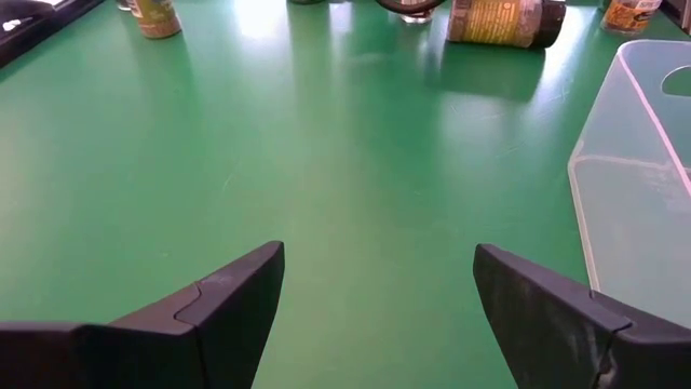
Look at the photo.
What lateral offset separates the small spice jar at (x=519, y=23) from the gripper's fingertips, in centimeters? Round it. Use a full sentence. The lateral move that lines the hand up with the small spice jar at (x=519, y=23) is 15 centimeters right.
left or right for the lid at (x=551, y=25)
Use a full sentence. To reach the lid at (x=551, y=25), the hand has to go right.
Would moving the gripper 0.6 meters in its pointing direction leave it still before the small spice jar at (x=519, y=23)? nope
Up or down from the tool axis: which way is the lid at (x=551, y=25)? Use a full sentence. For pointing at the lid at (x=551, y=25), the required vertical shift in the tool frame is up.
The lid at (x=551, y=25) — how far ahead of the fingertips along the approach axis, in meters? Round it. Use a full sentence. Counting only the direction the gripper points, the lid at (x=551, y=25) is ahead of the jaw tips by 0.27 meters.
